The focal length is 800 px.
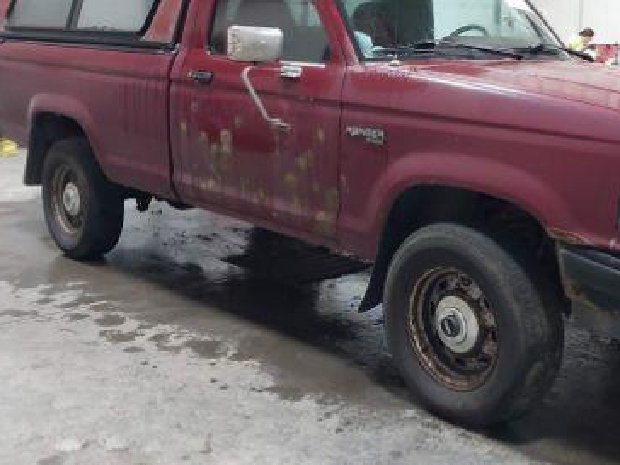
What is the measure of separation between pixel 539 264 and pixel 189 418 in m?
1.45

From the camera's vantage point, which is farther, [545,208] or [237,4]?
[237,4]

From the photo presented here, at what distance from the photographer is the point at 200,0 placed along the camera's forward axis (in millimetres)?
4069

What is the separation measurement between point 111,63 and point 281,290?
1.61 metres

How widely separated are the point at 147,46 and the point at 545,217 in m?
2.58

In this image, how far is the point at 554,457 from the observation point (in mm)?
2827

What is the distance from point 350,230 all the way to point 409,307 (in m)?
0.44

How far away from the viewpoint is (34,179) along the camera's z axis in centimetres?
560

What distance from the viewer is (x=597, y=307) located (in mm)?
2545

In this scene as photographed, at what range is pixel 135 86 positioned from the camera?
4.40m

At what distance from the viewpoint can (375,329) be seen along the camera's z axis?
4117 mm

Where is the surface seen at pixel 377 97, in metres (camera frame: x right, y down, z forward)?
(0.26, -0.53, 3.11)

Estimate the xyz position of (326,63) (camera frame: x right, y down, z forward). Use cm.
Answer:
(7, -72, 337)

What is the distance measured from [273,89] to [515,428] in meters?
1.75

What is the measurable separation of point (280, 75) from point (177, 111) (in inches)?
32.4

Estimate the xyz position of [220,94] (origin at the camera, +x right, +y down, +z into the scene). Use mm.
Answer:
(-425, -662, 3860)

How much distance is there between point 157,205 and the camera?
7076 millimetres

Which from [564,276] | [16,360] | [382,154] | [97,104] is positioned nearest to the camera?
[564,276]

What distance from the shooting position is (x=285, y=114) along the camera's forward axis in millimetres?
3525

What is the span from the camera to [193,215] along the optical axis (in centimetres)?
671

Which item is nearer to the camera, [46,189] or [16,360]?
[16,360]

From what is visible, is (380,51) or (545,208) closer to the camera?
(545,208)

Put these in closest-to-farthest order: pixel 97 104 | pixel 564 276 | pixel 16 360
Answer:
pixel 564 276 < pixel 16 360 < pixel 97 104
